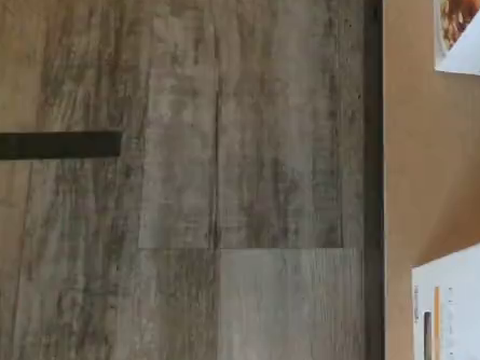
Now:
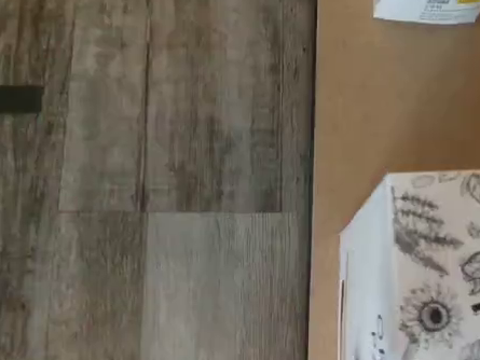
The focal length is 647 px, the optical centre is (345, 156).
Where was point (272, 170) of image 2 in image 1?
[333, 209]
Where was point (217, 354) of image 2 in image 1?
out of view
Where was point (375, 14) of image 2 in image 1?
[437, 67]
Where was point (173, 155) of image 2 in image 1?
[242, 195]
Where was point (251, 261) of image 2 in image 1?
[316, 294]
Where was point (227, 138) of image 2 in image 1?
[290, 179]
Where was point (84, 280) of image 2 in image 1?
[163, 314]
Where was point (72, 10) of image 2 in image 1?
[147, 61]
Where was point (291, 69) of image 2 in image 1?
[348, 114]
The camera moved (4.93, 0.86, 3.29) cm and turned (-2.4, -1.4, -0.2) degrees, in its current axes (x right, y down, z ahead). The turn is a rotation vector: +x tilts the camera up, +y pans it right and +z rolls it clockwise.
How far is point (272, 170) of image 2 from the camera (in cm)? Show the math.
In image 1: (333, 209)
Lens distortion: small
Corrected for the turn = (333, 209) rotated by (2.4, 1.4, 0.2) degrees = (349, 182)
Disparity in x = 349 - 272 = 77 px
Pixels from centre = 349 - 345 = 4 px
Depth = (focal length × move right - pixels from centre × move ahead) / disparity = (647 × 4.93 - 4 × 3.29) / 77 = (3189.71 - 13.16) / 77 = 3176.55 / 77 = 41.3 cm
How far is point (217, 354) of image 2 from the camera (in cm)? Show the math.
In image 1: out of view, so can't triangulate
Depth by eye ≈ 39.2 cm
